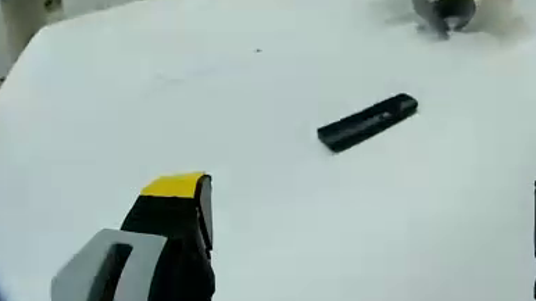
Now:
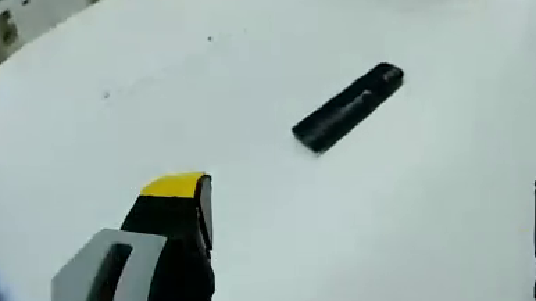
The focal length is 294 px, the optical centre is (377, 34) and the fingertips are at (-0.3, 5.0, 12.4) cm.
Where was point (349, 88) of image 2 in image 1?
[370, 108]
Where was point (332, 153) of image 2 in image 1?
[349, 155]
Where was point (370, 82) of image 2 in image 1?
[388, 106]
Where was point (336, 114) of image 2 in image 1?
[357, 125]
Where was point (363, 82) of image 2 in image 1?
[382, 105]
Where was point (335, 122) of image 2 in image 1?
[355, 132]
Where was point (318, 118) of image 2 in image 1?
[341, 126]
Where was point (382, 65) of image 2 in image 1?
[401, 95]
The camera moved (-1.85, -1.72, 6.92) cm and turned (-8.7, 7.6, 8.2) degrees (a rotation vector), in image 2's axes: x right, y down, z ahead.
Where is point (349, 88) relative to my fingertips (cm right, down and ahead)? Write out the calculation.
Same point in image 1: (370, 108)
Lens distortion: small
With the camera's turn undone = (370, 108) rotated by (8.7, -7.6, -8.2) degrees = (339, 66)
Parallax in y = 66 − 88 = -22 px
Pixels from centre = 66 − 34 = 32 px
Depth = (focal length × move down − pixels from centre × move ahead) / parallax = (294 × (-1.72) − 32 × 6.92) / (-22) = (-505.68 − 221.44) / (-22) = -727.12 / (-22) = 33.1 cm
Right of the camera ≈ -3.2 cm
Down from the camera ≈ 6.2 cm
Offset = (right, down, depth) − fingertips = (-3.2, 6.2, 33.1) − (-0.3, 5.0, 12.4) = (-2.9, 1.2, 20.7) cm
Between the fingers? no
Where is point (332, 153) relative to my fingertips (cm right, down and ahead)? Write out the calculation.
Same point in image 1: (349, 155)
Lens distortion: small
With the camera's turn undone = (349, 155) rotated by (8.7, -7.6, -8.2) degrees = (325, 113)
Parallax in y = 113 − 153 = -40 px
Pixels from centre = 113 − 34 = 79 px
Depth = (focal length × move down − pixels from centre × move ahead) / parallax = (294 × (-1.72) − 79 × 6.92) / (-40) = (-505.68 − 546.68) / (-40) = -1052.36 / (-40) = 26.3 cm
Right of the camera ≈ -4.3 cm
Down from the camera ≈ 11.4 cm
Offset = (right, down, depth) − fingertips = (-4.3, 11.4, 26.3) − (-0.3, 5.0, 12.4) = (-4.0, 6.4, 13.9) cm
Between the fingers? no
